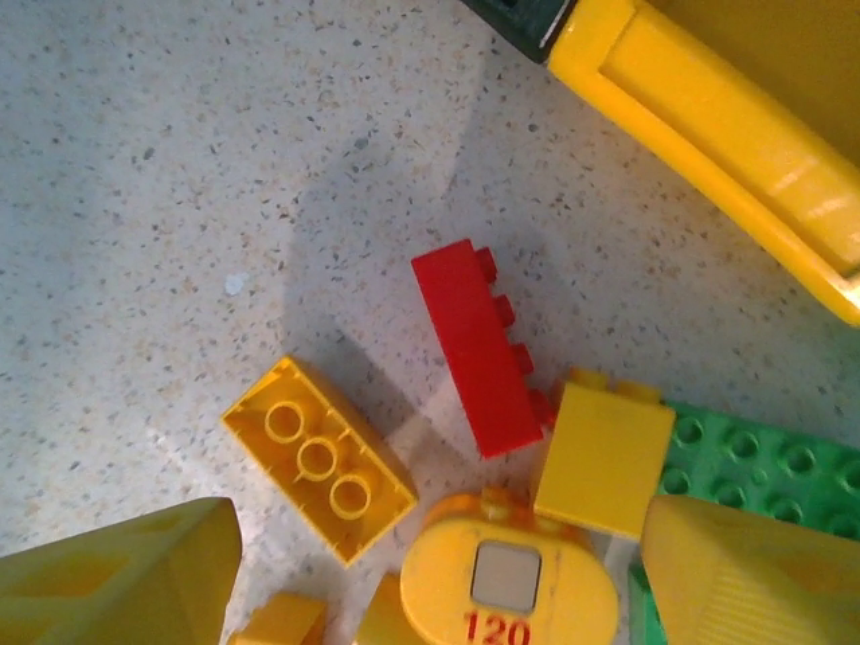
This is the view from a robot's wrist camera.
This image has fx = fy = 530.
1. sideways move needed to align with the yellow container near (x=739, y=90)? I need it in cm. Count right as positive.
7.8
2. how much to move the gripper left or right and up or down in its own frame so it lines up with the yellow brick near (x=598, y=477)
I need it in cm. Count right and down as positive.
4.6, 3.2
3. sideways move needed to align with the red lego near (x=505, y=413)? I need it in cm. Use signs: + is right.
2.0
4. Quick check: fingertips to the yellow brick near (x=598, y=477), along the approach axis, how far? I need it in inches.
1.9
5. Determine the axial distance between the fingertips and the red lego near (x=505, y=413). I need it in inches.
2.3
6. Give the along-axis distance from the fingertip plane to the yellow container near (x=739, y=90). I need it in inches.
3.2
